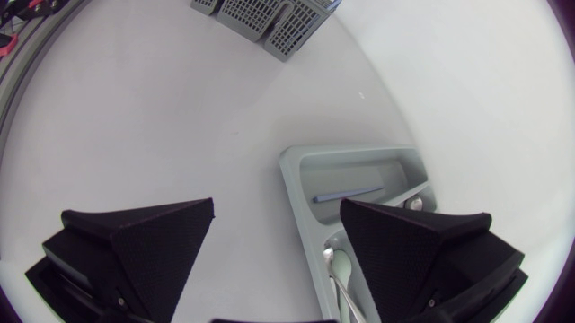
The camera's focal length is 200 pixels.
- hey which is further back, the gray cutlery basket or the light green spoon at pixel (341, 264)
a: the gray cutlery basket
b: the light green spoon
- a
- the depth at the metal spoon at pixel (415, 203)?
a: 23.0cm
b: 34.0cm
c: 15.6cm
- b
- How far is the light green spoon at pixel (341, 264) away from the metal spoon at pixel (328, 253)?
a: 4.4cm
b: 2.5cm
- b
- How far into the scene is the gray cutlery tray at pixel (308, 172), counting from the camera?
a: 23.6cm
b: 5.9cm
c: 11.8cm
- a
